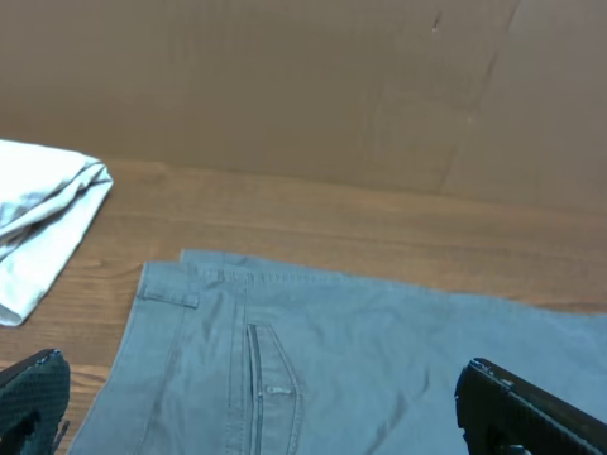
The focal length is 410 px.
distant one of the grey shorts at (368, 367), the brown wall at (302, 76): brown wall
distance from camera to the spot at (522, 365) (mm): 367
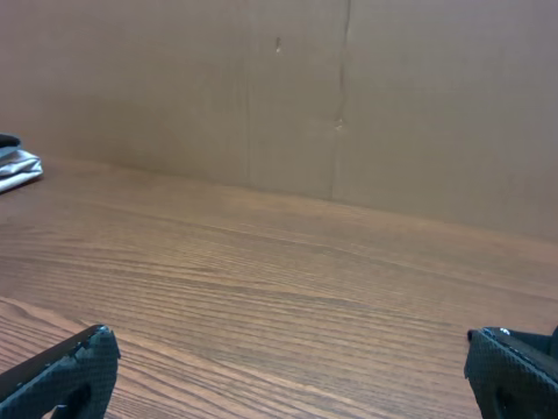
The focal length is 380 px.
distant one of the spot at (293, 297), the spot at (249, 19): spot at (249, 19)
distance from camera to the cardboard wall at (388, 106) (mm): 551
